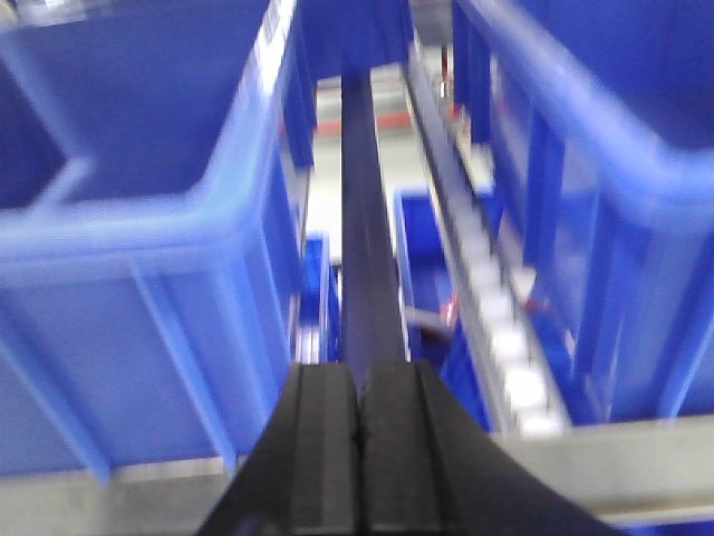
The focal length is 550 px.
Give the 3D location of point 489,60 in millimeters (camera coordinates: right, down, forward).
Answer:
(111, -160, 470)

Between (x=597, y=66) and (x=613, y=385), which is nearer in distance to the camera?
(x=613, y=385)

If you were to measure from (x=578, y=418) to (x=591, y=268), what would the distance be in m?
0.104

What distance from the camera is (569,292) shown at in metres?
0.352

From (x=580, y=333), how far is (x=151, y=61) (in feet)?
1.710

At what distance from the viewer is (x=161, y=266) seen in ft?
0.728

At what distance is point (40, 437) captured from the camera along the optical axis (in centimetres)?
29.0

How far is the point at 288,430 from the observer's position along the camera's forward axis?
0.090 metres

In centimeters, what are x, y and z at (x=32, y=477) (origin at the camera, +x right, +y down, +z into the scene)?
(-18.2, 12.7, 31.2)

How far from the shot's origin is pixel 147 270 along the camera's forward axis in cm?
22.3

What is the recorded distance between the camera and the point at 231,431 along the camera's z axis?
0.976 feet

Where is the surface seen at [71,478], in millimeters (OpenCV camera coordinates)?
(-158, 126, 308)

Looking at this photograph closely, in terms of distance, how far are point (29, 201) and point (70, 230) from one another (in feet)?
1.567

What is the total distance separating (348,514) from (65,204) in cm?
60.0

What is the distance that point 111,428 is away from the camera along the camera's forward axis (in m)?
0.289

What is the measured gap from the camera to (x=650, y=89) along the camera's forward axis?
0.624m

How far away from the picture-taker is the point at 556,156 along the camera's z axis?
12.83 inches

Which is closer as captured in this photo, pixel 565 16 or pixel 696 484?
pixel 696 484

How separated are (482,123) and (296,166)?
0.182 metres

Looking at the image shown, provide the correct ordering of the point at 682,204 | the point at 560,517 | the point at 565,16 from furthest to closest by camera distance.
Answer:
the point at 565,16 > the point at 682,204 > the point at 560,517

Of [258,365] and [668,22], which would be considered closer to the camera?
[258,365]

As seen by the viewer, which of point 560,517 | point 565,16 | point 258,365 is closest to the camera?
point 560,517

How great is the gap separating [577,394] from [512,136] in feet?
0.672
